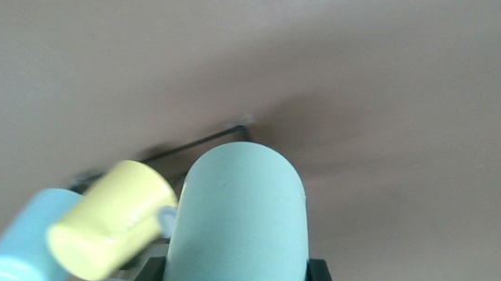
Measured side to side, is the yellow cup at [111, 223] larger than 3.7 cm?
Yes

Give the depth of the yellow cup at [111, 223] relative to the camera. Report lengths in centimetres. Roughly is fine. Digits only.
28

